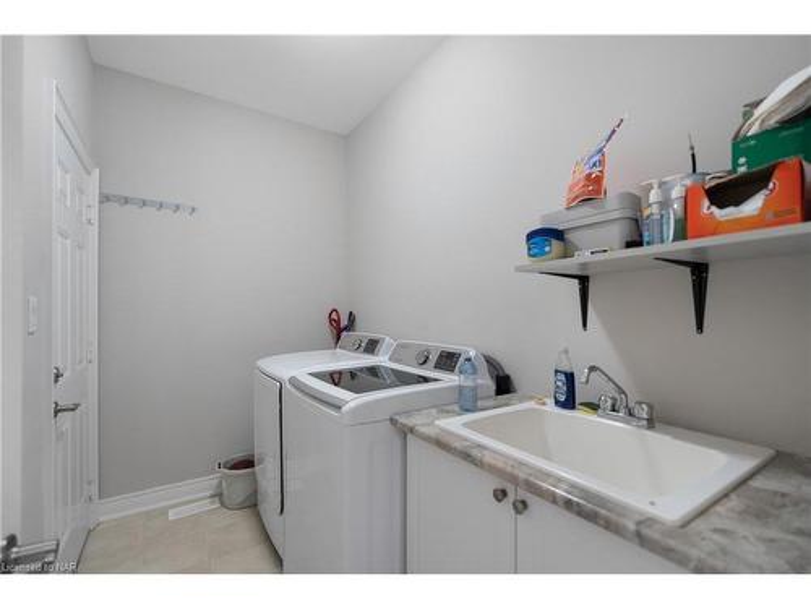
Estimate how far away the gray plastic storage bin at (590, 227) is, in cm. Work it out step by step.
Edge pixels: (541, 225), (639, 196)
True size ≈ 30.8 cm
Apparent size = √((639 - 541)² + (225 - 196)²) = 102 px
Focal length ≈ 360 px
Depth = focal length × true size / apparent size = 360 × 30.8 / 102 = 108.7 cm
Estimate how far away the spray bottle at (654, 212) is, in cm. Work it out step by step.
Edge pixels: (654, 179), (652, 245)
True size ≈ 17.5 cm
Apparent size = √((654 - 652)² + (245 - 179)²) = 66 px
Depth = focal length × true size / apparent size = 360 × 17.5 / 66 = 95.5 cm
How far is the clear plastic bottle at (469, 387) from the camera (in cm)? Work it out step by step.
Edge pixels: (467, 354), (467, 412)
True size ≈ 21.3 cm
Apparent size = 412 - 354 = 58 px
Depth = focal length × true size / apparent size = 360 × 21.3 / 58 = 132.2 cm
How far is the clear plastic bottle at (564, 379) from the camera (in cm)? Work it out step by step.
Edge pixels: (563, 348), (565, 409)
True size ≈ 21.6 cm
Apparent size = √((565 - 563)² + (409 - 348)²) = 61 px
Depth = focal length × true size / apparent size = 360 × 21.6 / 61 = 127.5 cm
